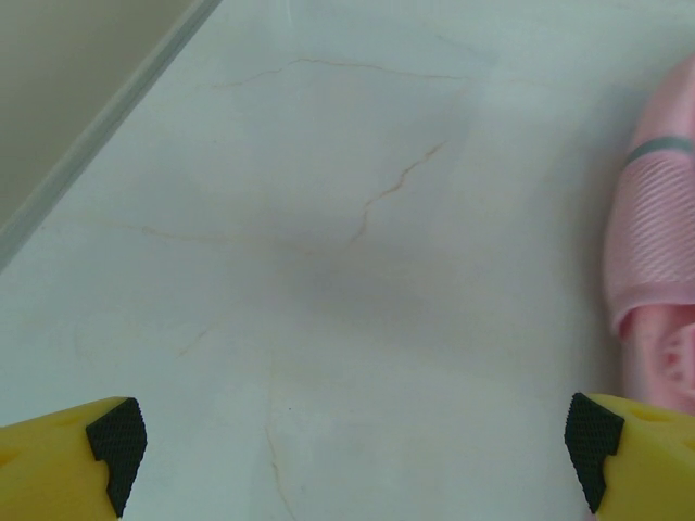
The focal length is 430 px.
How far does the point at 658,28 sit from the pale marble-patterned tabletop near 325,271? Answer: Around 32.5 cm
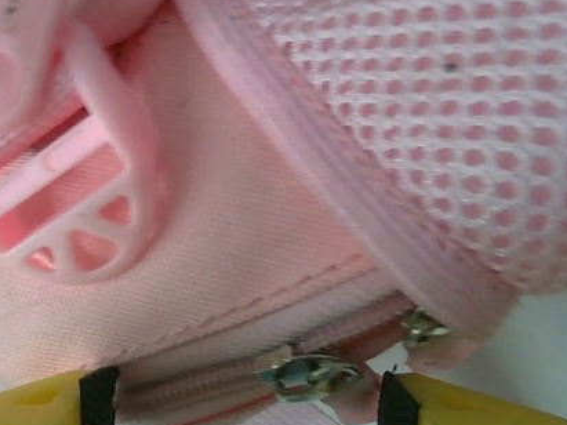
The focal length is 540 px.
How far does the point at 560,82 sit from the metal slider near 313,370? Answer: Around 5.7 cm
